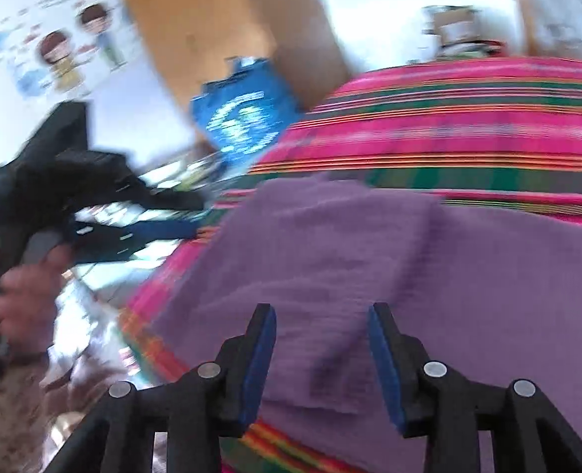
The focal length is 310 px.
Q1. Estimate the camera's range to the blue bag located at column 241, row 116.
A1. 91.5 cm

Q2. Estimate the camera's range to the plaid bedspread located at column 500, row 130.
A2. 27.2 cm

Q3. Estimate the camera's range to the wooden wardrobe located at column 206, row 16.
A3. 117.3 cm

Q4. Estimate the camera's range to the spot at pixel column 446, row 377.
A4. 7.5 cm

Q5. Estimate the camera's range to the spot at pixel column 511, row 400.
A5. 6.0 cm

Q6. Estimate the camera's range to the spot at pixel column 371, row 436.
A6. 13.5 cm

